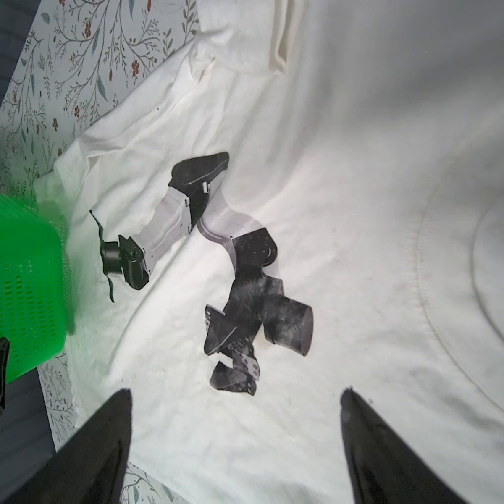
direction to move the green basket at (8, 270) to reach the cream-white t-shirt at (371, 219), left or right: right
toward the green basket at (8, 270), the camera-relative depth direction for the cream-white t-shirt at (371, 219): farther
